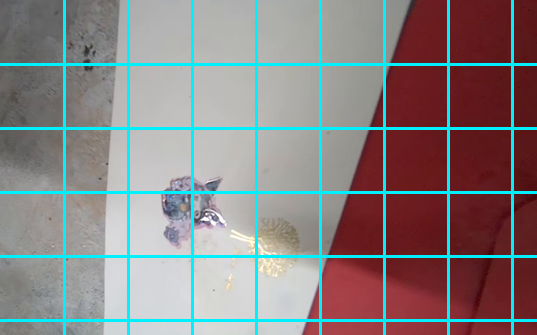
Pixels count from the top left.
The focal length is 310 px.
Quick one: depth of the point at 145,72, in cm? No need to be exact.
about 14 centimetres
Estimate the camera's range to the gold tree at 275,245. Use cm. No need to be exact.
about 13 centimetres
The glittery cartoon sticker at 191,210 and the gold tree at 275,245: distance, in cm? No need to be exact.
about 4 centimetres
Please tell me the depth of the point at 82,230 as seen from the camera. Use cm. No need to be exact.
about 16 centimetres
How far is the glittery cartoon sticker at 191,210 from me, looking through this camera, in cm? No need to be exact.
about 14 centimetres
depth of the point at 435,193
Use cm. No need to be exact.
about 12 centimetres
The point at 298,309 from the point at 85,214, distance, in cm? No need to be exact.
about 12 centimetres
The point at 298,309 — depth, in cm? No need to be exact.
about 13 centimetres
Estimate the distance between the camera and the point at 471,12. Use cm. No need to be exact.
about 11 centimetres
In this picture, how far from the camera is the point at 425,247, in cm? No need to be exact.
about 12 centimetres
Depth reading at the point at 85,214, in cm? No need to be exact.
about 16 centimetres
